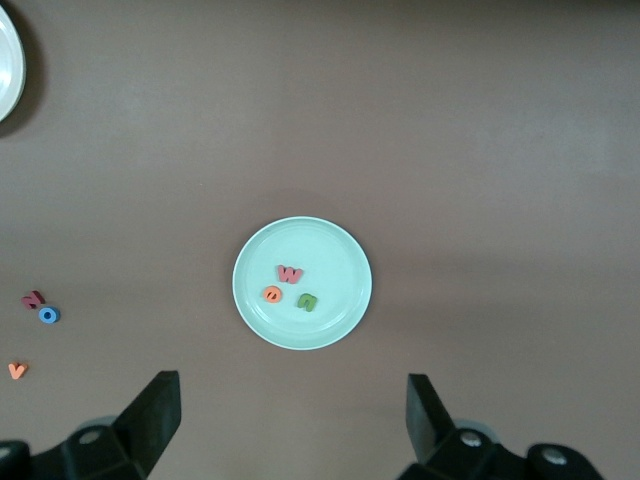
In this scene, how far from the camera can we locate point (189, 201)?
0.56 m

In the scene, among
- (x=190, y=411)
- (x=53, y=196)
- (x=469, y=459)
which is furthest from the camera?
(x=190, y=411)

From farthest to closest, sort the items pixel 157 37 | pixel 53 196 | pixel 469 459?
1. pixel 53 196
2. pixel 157 37
3. pixel 469 459

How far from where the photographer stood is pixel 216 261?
572 millimetres

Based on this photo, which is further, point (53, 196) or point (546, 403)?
point (546, 403)

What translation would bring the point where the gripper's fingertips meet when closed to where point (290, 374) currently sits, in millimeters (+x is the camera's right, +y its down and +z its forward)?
(-39, 148, 441)

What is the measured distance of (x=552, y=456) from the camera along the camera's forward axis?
3.74 inches

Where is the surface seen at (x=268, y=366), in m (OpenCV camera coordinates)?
(-0.084, 0.195, 0.602)

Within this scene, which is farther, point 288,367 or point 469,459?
point 288,367

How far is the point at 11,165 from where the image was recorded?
541 millimetres

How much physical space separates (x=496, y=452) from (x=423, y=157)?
49.2 centimetres

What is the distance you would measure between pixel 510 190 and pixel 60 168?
2.118ft

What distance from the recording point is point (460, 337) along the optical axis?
0.60 m

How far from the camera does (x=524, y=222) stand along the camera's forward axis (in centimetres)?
56.9

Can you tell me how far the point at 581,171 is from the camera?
557 mm

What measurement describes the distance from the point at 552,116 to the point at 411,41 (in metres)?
0.23

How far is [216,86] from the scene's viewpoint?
0.53m

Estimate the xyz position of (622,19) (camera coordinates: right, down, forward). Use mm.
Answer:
(407, -301, 522)

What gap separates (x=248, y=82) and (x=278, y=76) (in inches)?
1.65

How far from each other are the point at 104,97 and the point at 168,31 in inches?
4.95

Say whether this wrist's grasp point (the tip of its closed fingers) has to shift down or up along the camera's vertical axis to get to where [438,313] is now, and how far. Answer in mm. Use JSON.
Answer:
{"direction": "down", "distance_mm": 50}

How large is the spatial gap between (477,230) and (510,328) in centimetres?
16.6

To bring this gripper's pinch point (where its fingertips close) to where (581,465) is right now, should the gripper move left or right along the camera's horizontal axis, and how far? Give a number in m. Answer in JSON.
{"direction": "right", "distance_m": 0.074}

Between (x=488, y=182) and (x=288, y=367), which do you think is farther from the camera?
(x=288, y=367)

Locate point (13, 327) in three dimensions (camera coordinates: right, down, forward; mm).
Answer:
(-470, 131, 583)

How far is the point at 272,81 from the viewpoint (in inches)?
20.75

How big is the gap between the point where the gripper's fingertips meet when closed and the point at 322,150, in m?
0.43
